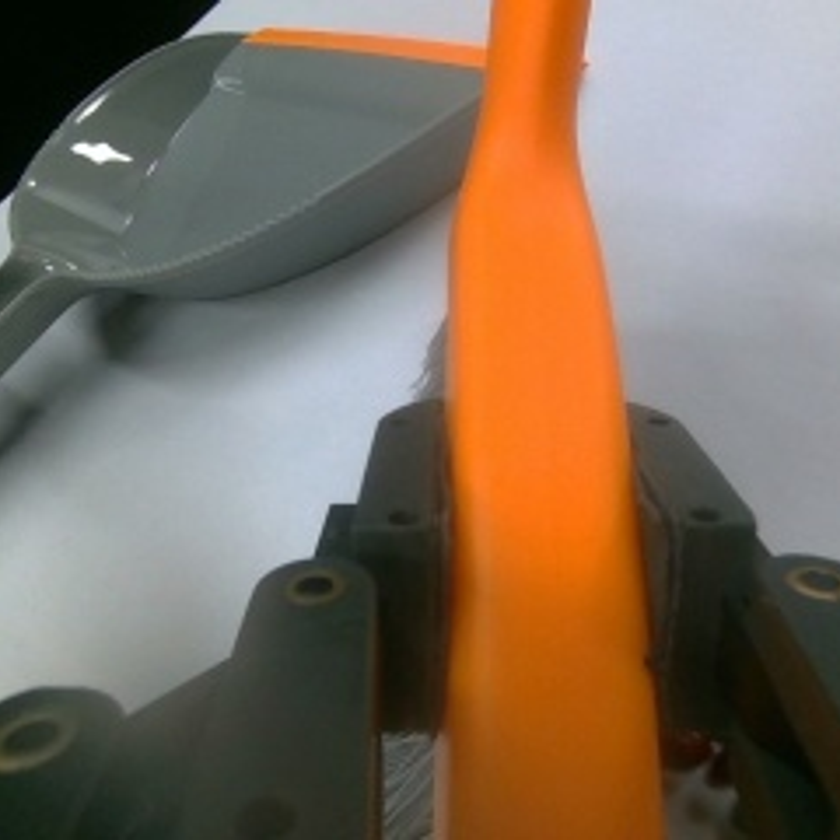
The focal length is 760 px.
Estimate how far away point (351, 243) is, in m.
0.219
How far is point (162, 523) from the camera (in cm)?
19.4
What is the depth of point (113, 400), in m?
0.231
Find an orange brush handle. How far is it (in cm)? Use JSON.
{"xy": [547, 761], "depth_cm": 7.1}
